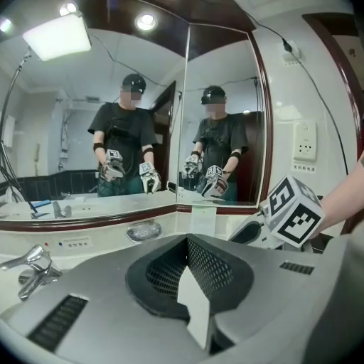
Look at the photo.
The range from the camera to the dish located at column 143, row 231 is 30.8 cm.
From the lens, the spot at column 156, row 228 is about 33.0 cm away.
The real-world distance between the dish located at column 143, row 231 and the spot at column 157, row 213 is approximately 8.4 cm.
